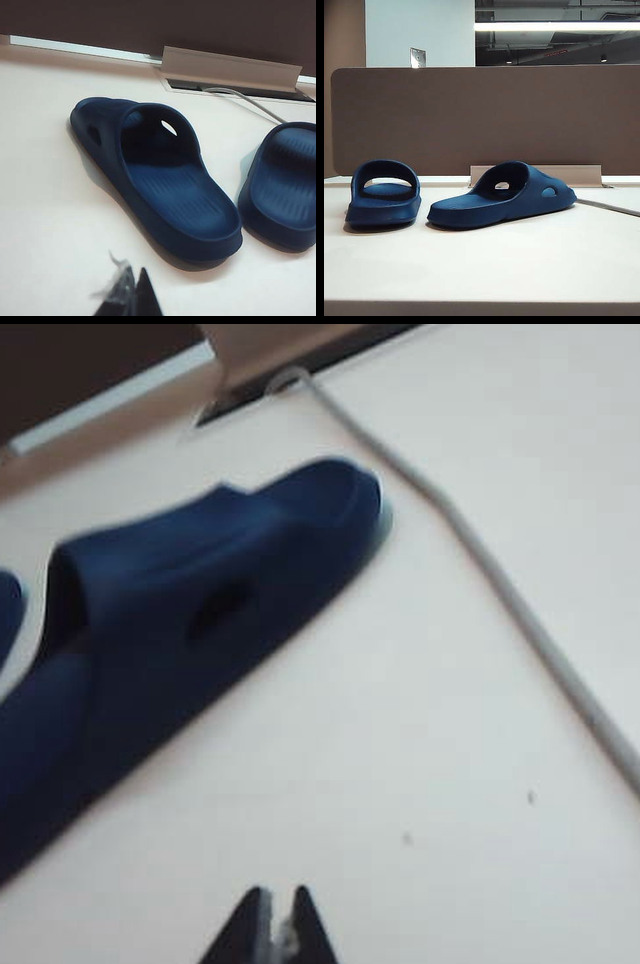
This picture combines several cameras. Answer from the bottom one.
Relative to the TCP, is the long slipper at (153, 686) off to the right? no
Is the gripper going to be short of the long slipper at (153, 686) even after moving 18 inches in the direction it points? no
